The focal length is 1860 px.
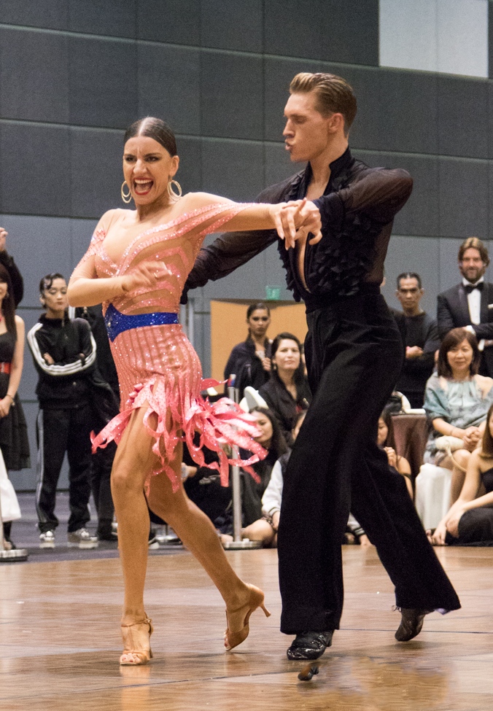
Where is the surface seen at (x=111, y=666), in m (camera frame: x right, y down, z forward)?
(-0.41, 0.93, 5.60)

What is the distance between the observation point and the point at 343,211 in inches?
229

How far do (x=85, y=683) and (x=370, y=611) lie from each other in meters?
2.74

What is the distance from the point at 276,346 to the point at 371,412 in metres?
8.51

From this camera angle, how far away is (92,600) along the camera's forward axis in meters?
8.47

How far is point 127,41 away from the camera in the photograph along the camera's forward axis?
23357 millimetres

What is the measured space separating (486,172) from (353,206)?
22.1m

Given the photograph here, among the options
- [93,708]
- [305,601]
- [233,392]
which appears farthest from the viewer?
[233,392]

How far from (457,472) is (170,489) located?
765 centimetres

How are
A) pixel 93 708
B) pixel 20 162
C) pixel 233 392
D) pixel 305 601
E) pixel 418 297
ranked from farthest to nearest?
pixel 20 162 → pixel 418 297 → pixel 233 392 → pixel 305 601 → pixel 93 708

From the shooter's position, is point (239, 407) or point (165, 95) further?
point (165, 95)

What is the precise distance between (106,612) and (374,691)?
316 cm

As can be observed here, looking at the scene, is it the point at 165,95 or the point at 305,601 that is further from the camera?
the point at 165,95

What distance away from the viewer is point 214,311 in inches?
682

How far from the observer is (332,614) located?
5693 millimetres

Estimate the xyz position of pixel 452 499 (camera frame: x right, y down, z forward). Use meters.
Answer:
(1.50, 1.05, 13.54)

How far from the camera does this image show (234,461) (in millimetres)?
6560

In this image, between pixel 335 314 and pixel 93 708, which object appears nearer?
pixel 93 708

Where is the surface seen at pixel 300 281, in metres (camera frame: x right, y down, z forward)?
(0.18, -0.24, 6.12)

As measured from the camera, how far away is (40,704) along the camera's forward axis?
4.52 m

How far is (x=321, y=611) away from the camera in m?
5.60

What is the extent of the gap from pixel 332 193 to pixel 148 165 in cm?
67

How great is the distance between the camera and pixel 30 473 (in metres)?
22.6
